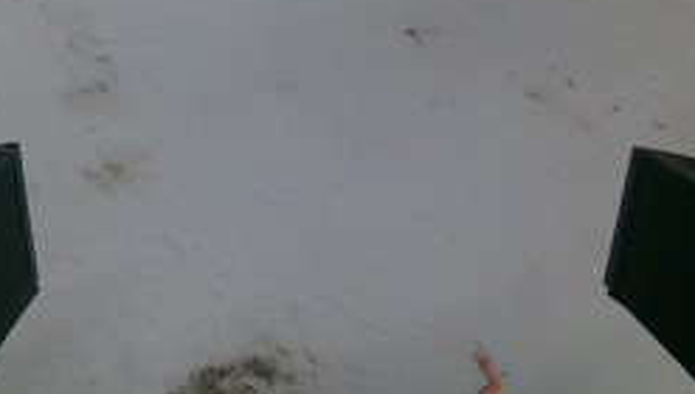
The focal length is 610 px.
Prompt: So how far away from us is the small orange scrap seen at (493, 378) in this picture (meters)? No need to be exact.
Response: Roughly 0.14m

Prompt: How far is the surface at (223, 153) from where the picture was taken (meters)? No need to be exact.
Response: Roughly 0.18m

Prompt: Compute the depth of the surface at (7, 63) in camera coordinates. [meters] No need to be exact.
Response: Roughly 0.19m

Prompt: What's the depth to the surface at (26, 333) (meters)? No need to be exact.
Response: Roughly 0.13m

